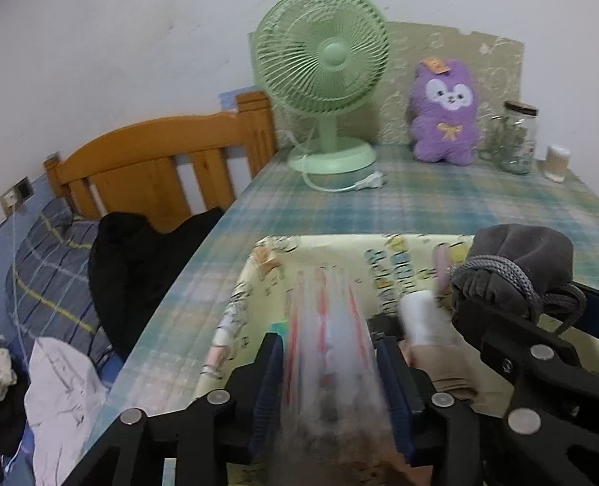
When the pouch near (518, 261) and the point at (345, 24) are compared by camera distance, the farther is the point at (345, 24).
Of the pale yellow fabric bin near (246, 285) and the point at (349, 165), the more distant from the viewpoint is the point at (349, 165).
From the lens, the point at (570, 169) is about 19.1 in away.
Comparing the point at (386, 246) and the point at (184, 81), the more distant object is the point at (184, 81).
Checking the point at (164, 215) against the point at (421, 289), the one with less depth is the point at (421, 289).
